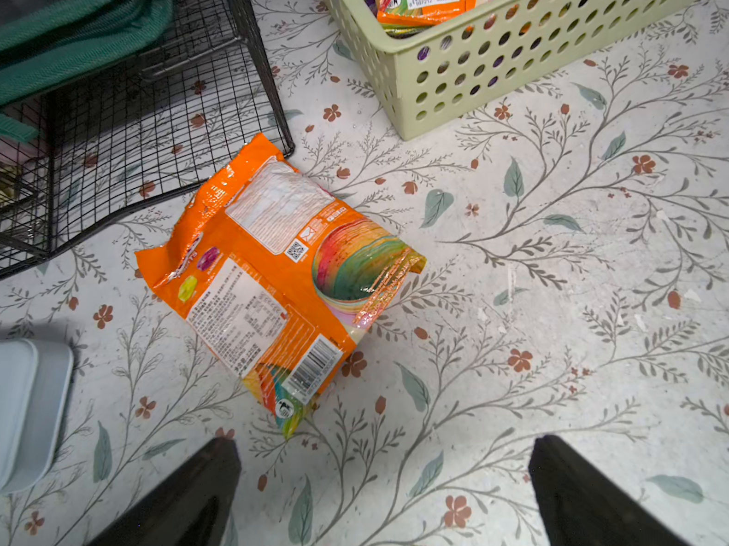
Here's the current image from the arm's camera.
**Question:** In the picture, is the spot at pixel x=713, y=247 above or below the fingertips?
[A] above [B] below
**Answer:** A

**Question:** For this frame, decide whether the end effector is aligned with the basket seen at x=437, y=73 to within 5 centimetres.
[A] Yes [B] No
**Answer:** B

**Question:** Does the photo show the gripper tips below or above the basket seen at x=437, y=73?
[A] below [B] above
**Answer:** A

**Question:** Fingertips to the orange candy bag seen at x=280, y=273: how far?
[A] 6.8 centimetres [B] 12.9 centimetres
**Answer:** B

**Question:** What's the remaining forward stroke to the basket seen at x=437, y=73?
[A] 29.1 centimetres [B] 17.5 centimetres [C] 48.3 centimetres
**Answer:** B

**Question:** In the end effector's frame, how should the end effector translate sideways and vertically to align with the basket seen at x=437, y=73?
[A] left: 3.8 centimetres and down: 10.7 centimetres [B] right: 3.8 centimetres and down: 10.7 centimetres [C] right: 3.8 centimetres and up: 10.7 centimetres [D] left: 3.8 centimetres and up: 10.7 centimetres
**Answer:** C

